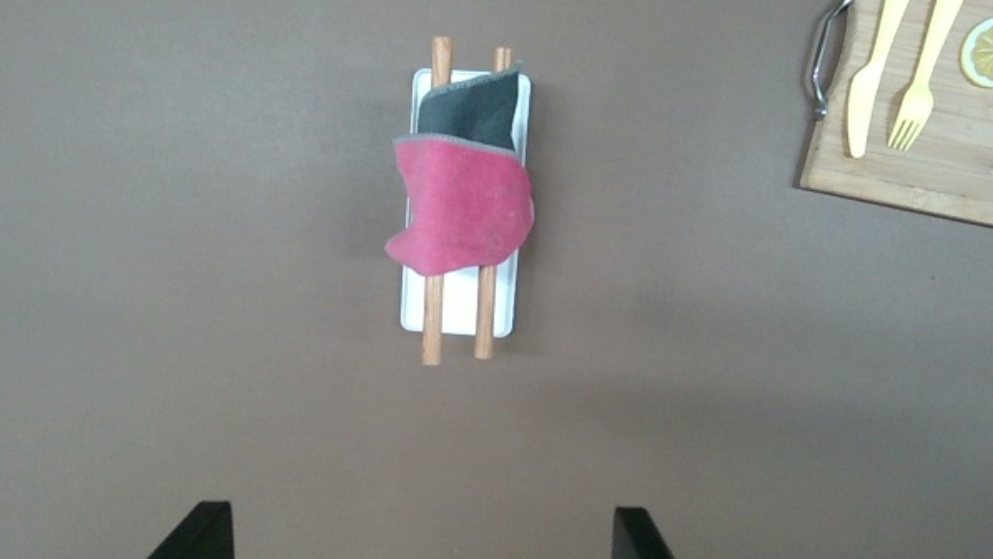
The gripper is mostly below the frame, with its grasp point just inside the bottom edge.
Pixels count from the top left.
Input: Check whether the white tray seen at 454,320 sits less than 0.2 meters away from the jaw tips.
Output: No.
